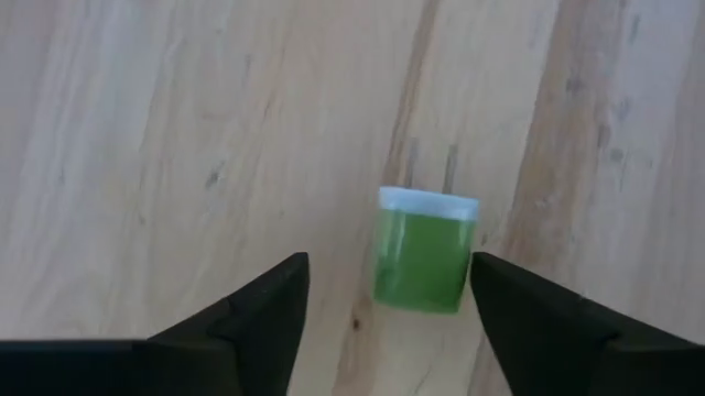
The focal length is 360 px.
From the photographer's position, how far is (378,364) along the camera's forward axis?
0.12 metres

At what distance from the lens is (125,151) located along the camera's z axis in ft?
0.43

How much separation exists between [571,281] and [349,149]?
8.8 cm

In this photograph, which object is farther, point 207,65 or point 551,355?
point 207,65

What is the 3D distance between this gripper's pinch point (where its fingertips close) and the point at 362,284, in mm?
20

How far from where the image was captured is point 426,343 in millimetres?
124

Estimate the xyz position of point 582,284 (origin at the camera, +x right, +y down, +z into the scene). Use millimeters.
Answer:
(77, 28, 120)

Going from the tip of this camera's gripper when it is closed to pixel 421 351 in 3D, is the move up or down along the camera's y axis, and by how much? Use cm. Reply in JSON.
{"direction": "down", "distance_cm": 3.3}

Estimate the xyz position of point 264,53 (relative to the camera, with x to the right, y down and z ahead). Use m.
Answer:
(-0.033, -0.054, 0.128)

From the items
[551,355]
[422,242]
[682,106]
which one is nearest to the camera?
[551,355]

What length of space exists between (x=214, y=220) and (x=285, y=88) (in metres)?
0.05

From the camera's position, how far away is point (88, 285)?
0.435ft

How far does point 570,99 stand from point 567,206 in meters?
0.04

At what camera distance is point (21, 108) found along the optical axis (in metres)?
0.14

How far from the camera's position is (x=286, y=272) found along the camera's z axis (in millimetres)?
89

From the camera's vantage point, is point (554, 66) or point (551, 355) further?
point (554, 66)

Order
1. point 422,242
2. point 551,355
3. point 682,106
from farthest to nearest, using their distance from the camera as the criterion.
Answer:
point 682,106 > point 422,242 > point 551,355

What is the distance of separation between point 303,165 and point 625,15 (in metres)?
0.12

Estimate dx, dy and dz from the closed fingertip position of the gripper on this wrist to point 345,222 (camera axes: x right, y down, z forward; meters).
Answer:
(-0.014, -0.012, 0.017)

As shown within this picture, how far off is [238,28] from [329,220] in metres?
0.08

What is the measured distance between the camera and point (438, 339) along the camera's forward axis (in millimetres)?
124

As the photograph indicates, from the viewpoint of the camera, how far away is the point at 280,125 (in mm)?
128

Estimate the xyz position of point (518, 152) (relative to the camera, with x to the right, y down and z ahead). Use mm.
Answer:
(56, -17, 122)

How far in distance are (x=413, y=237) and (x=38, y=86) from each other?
15.1cm

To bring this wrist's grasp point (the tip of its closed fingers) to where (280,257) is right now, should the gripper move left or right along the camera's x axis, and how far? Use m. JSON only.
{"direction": "left", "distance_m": 0.037}

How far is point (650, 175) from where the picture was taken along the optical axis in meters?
0.12
